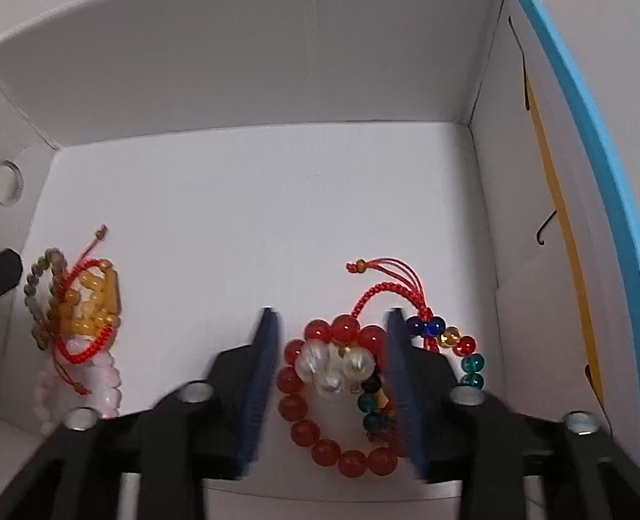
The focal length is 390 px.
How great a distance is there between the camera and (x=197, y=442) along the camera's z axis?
68 mm

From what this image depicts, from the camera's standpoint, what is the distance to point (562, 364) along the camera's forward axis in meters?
0.117

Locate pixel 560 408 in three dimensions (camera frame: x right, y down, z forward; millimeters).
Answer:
(86, 56, 115)

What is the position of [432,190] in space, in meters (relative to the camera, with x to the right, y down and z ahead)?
(0.066, -0.040, 0.218)

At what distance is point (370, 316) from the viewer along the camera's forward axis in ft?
0.642

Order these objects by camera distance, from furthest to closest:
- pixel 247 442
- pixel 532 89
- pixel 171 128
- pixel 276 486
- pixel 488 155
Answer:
pixel 171 128 > pixel 488 155 > pixel 276 486 > pixel 532 89 > pixel 247 442

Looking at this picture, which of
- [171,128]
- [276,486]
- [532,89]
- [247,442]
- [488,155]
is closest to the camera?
[247,442]

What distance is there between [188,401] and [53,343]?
18.9 cm

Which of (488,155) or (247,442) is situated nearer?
(247,442)

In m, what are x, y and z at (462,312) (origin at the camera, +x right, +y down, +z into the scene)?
(0.074, 0.028, 0.191)

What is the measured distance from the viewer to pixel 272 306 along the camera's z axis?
204mm

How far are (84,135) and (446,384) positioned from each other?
0.300 m

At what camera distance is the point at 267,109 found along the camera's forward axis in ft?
0.764

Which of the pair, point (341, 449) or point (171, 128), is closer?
point (341, 449)

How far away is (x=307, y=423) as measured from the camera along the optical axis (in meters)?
0.176

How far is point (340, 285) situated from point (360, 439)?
0.080m

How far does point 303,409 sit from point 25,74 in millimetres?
276

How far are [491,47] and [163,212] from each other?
21.7cm

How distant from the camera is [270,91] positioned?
21.7 cm

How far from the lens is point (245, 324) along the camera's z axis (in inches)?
7.95

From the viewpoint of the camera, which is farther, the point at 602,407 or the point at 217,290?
the point at 217,290

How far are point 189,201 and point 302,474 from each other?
17.1cm

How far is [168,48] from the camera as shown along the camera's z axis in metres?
0.184
